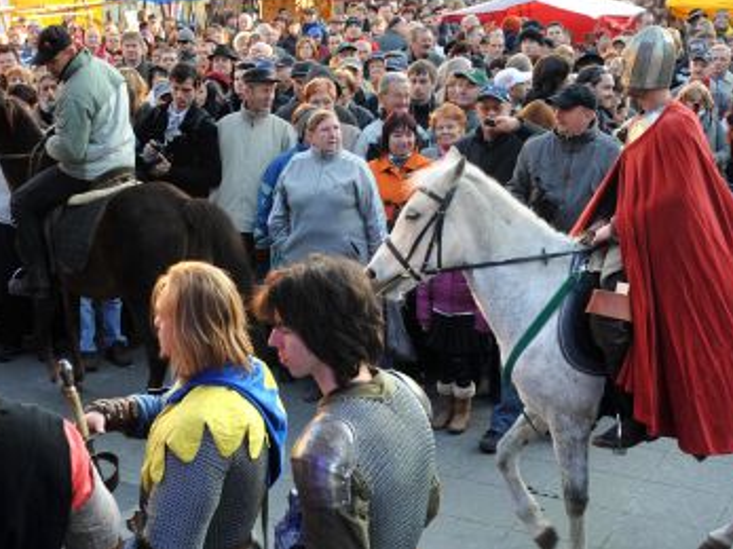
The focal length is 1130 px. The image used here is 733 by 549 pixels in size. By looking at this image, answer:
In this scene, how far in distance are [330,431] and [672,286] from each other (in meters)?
2.45

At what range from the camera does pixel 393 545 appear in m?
3.04

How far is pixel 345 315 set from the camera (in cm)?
301

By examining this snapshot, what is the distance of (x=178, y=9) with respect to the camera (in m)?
34.0

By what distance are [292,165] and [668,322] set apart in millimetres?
3309

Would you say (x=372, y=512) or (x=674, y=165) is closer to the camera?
(x=372, y=512)

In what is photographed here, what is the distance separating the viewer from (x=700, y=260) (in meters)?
4.82

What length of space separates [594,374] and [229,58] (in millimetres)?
8956

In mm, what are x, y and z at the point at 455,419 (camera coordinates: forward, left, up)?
(7432, -583, -954)

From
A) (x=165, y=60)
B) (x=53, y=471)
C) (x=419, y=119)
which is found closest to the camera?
(x=53, y=471)

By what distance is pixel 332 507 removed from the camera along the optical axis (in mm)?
2803

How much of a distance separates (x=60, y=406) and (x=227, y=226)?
1.89 meters

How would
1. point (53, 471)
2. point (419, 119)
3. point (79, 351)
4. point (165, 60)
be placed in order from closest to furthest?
point (53, 471)
point (79, 351)
point (419, 119)
point (165, 60)

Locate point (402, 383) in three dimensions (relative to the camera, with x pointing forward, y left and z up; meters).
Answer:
(3.25, -0.10, -0.31)

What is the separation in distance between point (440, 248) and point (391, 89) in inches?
144

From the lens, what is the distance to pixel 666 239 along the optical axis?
15.9 ft

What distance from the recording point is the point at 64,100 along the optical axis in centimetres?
712

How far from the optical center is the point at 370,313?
3.06 metres

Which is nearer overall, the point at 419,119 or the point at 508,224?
the point at 508,224

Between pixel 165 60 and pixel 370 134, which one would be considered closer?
pixel 370 134

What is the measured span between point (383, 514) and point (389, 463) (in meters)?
0.14

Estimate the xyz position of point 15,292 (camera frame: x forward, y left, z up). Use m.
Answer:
(7.86, 2.46, -0.13)

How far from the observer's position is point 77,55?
733cm
